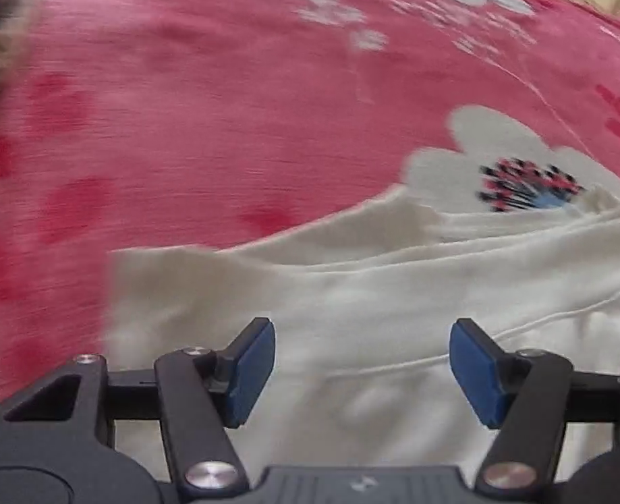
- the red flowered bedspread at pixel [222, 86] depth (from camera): 0.337 m
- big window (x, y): no big window in view
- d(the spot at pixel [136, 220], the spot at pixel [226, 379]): 0.169 m
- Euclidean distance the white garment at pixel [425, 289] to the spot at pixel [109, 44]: 0.289 m
